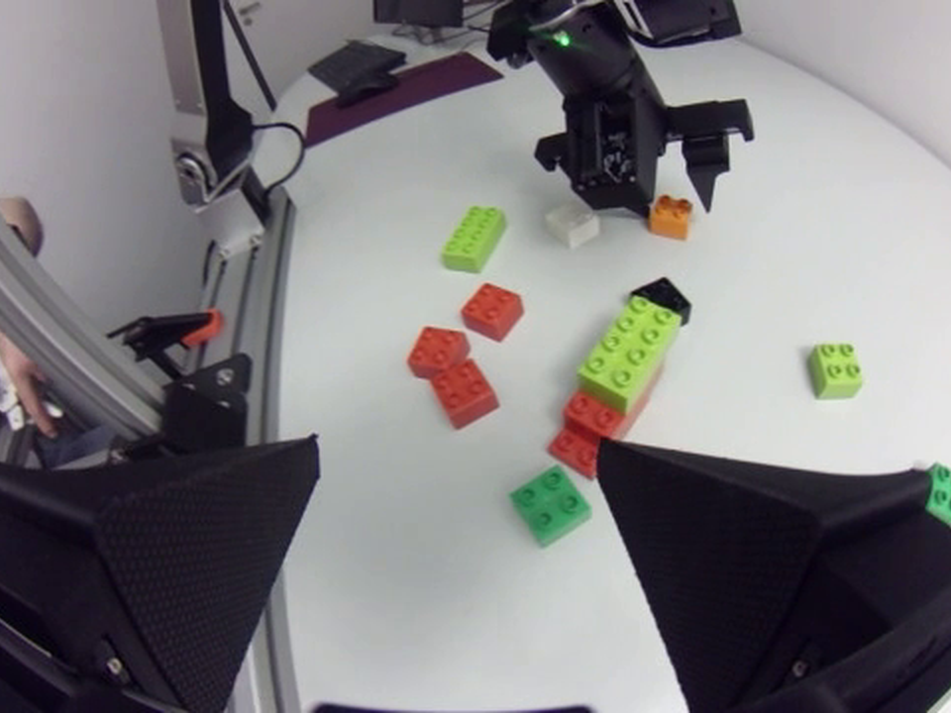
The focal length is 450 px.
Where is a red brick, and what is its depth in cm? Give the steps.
Position in the image: (492, 309)
Endpoints: (478, 332), (506, 291)
Apparent size = sqrt((506 - 478)^2 + (332 - 291)^2) = 50 px
True size ≈ 3.4 cm
Distance from the camera = focal length * true size / apparent size = 450 * 3.4 / 50 = 30.6 cm
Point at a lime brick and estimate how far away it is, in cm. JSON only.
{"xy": [470, 246], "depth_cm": 35.5}
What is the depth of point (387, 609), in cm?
21.4
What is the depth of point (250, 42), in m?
2.086
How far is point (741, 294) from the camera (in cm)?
28.5
